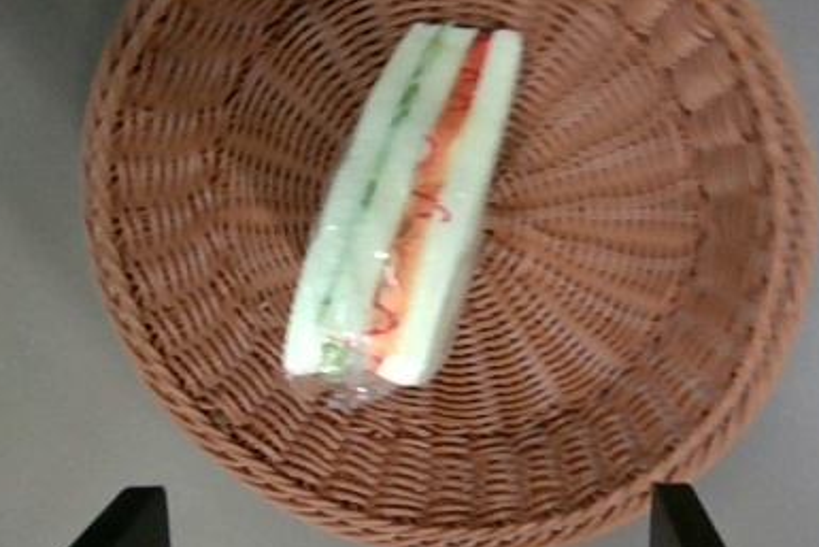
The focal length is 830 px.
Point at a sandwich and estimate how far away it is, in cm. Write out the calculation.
Location: (407, 205)
Opposite edges: (328, 189), (479, 233)
Apparent size = √((479 − 328)² + (233 − 189)²) = 157 px
True size ≈ 5.6 cm
Depth = focal length × true size ÷ apparent size = 830 × 5.6 ÷ 157 = 29.6 cm
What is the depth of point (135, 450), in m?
0.437
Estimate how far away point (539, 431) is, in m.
0.388
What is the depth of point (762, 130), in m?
0.308
